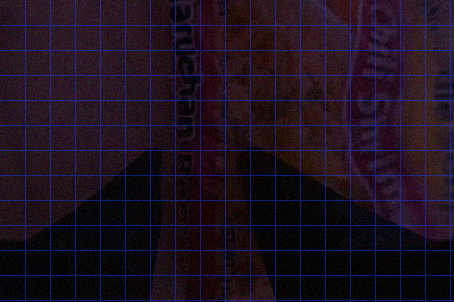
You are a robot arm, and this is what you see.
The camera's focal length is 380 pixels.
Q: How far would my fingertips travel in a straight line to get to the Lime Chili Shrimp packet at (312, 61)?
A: 1.8 inches
